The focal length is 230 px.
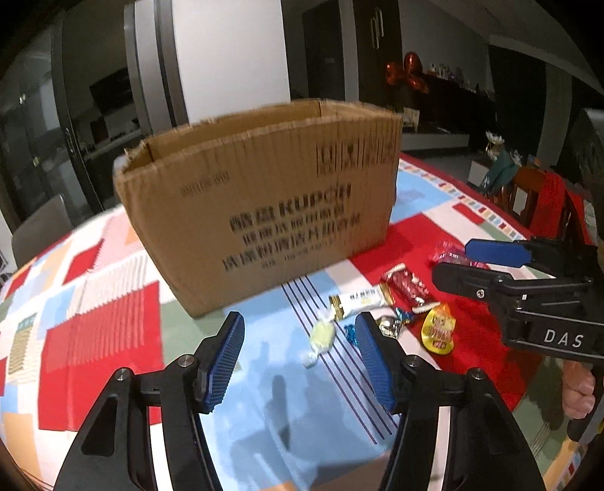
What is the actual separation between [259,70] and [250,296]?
1289 millimetres

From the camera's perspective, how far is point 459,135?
2.330 metres

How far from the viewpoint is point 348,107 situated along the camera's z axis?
0.726 feet

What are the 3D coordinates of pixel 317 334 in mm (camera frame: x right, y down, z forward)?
(15, 63, 179)

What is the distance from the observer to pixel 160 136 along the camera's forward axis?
201mm

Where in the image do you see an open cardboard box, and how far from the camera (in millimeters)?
[264, 196], 157 millimeters

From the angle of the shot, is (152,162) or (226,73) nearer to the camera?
(152,162)

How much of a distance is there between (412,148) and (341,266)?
2.582 metres

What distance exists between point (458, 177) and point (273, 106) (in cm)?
265.8

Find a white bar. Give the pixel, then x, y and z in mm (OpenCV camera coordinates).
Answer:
[359,304], at (53, 42, 198)

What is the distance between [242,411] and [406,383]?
0.428 ft

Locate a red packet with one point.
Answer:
(406, 287)

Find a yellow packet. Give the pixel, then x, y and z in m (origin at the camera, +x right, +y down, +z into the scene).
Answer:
(438, 331), at (0.114, 0.061, 0.158)

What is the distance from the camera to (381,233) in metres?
0.248

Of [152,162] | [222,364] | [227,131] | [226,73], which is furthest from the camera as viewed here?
[226,73]

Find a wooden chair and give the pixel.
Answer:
(532, 178)

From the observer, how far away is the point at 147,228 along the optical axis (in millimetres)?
130

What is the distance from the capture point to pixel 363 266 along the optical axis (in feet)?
0.793

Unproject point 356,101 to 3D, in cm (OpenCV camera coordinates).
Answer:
(62.5, -167.5, 205.1)

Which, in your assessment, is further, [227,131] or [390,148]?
[227,131]

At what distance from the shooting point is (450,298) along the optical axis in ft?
0.651

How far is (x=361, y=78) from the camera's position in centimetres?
182.5

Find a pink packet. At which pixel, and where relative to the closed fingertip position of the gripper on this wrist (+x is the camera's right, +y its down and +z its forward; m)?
[449, 255], offset (0.166, -0.036, 0.086)
